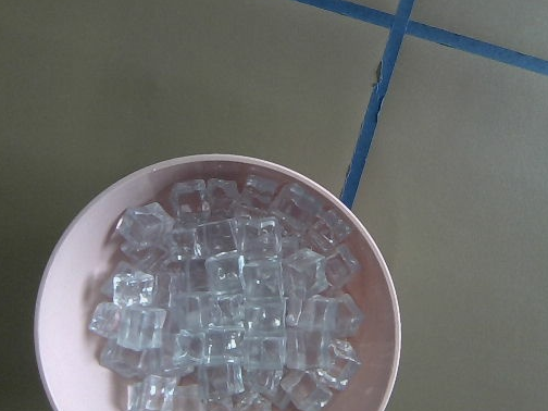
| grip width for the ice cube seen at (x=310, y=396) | 3.2 cm |
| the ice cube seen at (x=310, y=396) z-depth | 33.0 cm |
